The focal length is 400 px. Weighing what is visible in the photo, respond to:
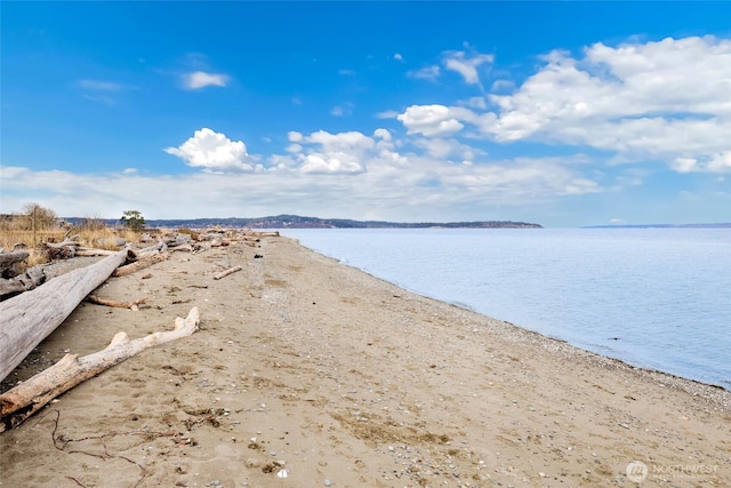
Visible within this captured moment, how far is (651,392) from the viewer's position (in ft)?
27.3

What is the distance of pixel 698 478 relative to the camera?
16.8ft

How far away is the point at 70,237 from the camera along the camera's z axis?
784 inches

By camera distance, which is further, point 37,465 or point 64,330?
point 64,330

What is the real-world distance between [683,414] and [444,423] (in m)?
5.04

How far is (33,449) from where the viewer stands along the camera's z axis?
12.3 feet

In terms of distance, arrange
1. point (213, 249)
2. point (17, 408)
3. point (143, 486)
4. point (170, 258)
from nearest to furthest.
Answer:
1. point (143, 486)
2. point (17, 408)
3. point (170, 258)
4. point (213, 249)

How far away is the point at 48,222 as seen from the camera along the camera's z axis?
25.0 meters

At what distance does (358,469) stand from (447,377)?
3780mm

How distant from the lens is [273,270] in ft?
66.8

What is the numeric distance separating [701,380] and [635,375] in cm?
163

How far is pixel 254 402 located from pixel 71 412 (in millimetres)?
1967

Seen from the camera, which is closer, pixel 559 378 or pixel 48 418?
pixel 48 418

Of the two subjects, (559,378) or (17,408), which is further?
(559,378)

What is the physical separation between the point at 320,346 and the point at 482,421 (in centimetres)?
370

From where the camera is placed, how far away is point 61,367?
4871 millimetres

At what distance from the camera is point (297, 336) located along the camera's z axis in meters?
8.96

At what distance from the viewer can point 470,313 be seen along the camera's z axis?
1541 centimetres

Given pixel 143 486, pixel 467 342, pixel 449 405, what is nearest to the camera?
pixel 143 486

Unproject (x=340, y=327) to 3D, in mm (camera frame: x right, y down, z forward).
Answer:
(-632, 2146, 10352)

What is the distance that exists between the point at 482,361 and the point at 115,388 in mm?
6996

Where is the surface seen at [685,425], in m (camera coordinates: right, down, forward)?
(5.44, 3.09, 6.84)

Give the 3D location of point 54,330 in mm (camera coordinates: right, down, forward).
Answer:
(-5356, 1494, 6922)
